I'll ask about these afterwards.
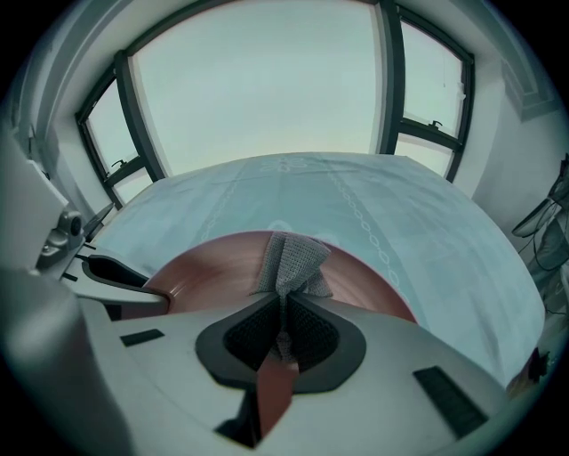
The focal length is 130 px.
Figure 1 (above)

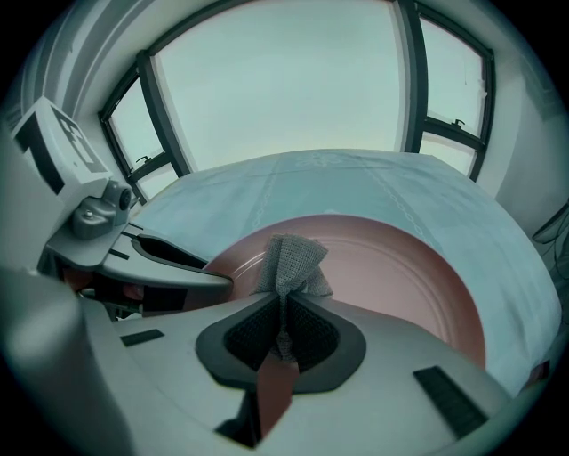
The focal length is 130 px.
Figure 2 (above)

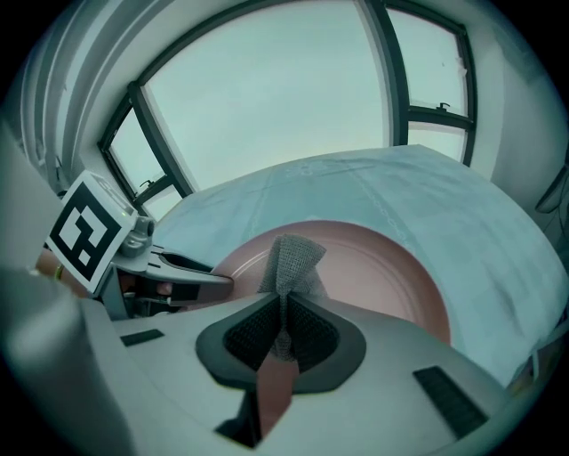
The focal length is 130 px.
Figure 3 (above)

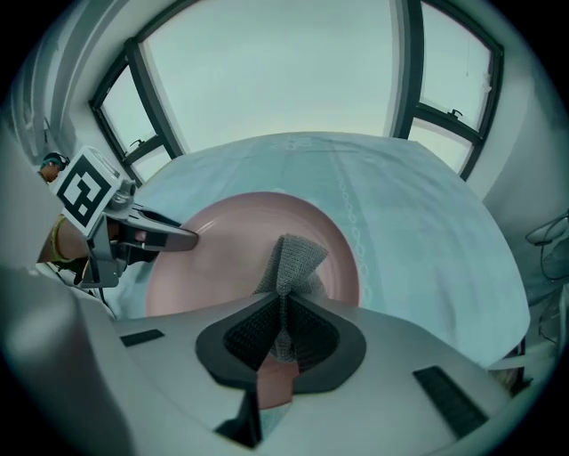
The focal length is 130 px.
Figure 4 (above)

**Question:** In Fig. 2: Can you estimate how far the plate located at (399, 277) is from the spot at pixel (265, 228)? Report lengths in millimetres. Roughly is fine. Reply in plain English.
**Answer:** The vector from the spot at pixel (265, 228) to the plate located at (399, 277) has a length of 147 mm.

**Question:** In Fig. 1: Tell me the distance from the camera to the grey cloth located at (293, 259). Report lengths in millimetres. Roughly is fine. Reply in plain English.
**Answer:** The distance from the camera to the grey cloth located at (293, 259) comes out to 110 mm.

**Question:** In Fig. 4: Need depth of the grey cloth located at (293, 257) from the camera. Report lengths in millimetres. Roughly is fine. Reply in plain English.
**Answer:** The camera is separated from the grey cloth located at (293, 257) by 111 mm.

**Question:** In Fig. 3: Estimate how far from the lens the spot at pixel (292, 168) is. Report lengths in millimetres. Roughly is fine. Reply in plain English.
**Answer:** The spot at pixel (292, 168) appears at a camera distance of 494 mm.

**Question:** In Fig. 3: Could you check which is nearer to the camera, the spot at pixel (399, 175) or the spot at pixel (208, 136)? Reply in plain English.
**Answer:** The spot at pixel (399, 175) and the spot at pixel (208, 136) differ in depth, and the closer of them is the spot at pixel (399, 175).

